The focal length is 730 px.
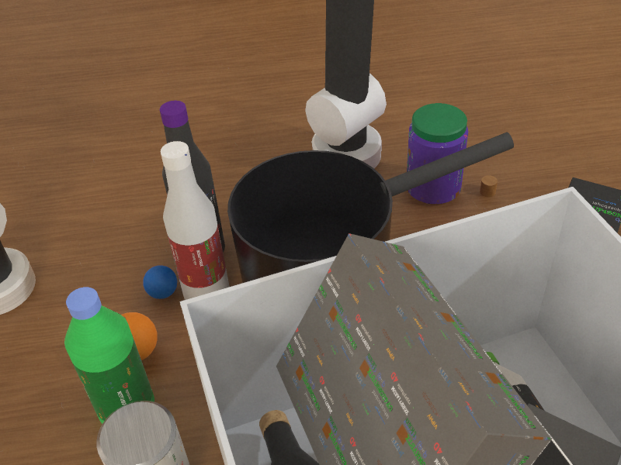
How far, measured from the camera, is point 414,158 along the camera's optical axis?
1001 millimetres

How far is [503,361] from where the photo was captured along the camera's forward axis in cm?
84.6

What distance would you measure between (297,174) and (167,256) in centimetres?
20.9

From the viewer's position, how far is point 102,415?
794 millimetres

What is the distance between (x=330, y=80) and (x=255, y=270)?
304 mm

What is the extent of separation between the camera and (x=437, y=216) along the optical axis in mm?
1027

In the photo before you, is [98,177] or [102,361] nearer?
[102,361]

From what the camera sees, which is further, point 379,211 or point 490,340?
point 379,211

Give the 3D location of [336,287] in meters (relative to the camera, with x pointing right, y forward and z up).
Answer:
(0.022, 0.631, -0.048)

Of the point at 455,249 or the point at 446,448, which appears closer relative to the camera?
the point at 446,448

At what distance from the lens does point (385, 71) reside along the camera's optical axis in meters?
1.30

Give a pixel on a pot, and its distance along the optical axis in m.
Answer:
(324,204), 1.020 m

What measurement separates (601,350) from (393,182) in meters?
0.31

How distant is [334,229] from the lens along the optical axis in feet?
3.33

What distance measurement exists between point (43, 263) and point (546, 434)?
2.415ft

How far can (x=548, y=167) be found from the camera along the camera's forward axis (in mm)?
1090

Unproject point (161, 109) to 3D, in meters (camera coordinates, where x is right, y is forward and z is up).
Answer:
(-0.171, 0.843, 0.141)

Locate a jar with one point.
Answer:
(433,143)

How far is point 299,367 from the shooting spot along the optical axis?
656 mm
